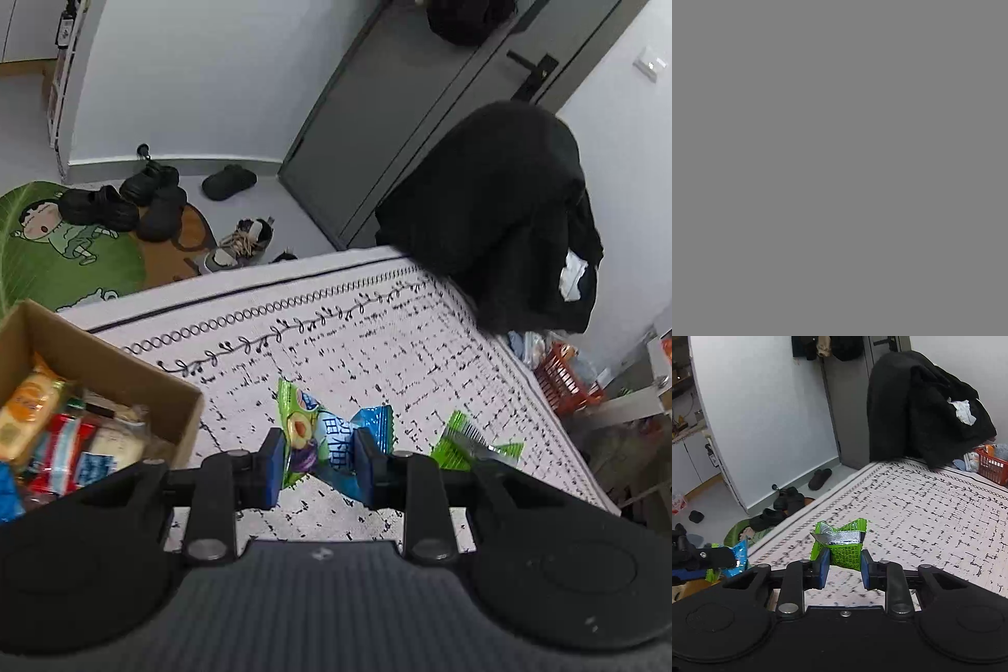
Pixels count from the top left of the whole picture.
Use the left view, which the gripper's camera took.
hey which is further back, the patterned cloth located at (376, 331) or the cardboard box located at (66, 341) The patterned cloth.
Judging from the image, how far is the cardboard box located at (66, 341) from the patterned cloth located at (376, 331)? 36.5 cm.
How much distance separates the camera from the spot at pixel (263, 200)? 140.4 cm.
